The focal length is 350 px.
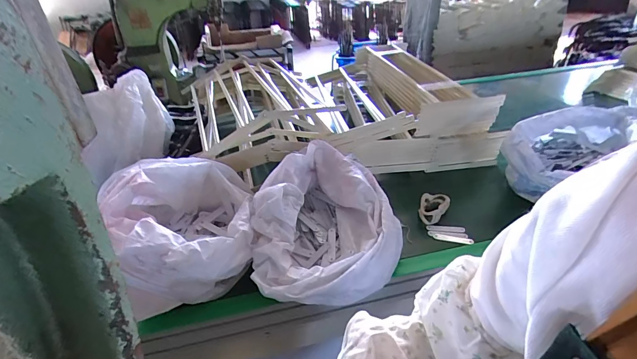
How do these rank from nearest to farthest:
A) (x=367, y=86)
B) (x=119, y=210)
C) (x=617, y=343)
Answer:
(x=617, y=343) → (x=119, y=210) → (x=367, y=86)

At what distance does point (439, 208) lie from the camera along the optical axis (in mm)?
860

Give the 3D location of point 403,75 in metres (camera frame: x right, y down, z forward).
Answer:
(0.322, -0.396, 1.328)

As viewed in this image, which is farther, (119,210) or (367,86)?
(367,86)

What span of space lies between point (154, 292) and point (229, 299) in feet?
0.467

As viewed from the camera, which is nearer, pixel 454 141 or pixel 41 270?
pixel 41 270

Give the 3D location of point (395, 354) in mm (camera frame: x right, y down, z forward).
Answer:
(72, 162, 324)

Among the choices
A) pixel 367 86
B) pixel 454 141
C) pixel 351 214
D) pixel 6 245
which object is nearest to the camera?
pixel 6 245

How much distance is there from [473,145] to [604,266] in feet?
3.062

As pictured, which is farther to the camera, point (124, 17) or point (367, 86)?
point (124, 17)

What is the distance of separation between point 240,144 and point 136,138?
0.297 metres

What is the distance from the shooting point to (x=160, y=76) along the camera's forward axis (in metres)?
1.892

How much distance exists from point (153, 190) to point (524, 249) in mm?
679

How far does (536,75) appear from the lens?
1933 mm

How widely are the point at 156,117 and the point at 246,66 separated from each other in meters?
0.487

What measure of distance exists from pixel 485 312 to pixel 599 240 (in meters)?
0.126

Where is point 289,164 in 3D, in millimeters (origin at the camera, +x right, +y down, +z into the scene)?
(-67, -34, 813)

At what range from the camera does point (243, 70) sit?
148.5cm

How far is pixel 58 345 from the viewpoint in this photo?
161mm

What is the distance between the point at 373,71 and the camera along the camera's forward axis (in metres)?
1.469

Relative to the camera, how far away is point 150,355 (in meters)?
0.691

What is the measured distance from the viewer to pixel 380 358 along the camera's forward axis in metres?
0.324

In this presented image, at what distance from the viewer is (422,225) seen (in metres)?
0.865
